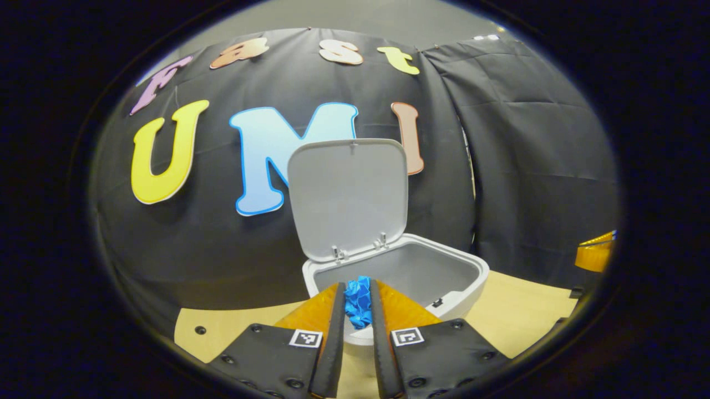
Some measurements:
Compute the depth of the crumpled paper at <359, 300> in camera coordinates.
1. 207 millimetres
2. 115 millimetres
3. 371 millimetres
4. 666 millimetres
2

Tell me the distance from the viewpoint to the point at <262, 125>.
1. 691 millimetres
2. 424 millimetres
2

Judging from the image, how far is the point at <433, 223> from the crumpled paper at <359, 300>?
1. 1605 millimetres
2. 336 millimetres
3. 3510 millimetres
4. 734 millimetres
4

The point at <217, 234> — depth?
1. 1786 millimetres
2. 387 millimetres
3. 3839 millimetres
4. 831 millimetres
2

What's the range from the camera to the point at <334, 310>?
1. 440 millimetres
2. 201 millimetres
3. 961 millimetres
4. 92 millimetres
4

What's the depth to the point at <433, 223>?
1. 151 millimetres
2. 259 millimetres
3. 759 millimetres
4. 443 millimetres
3

